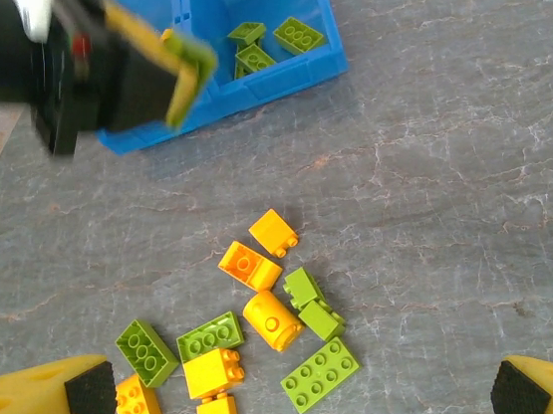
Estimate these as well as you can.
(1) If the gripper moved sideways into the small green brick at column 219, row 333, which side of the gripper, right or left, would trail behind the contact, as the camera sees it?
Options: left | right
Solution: right
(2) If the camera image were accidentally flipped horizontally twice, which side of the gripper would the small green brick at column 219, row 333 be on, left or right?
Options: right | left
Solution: left
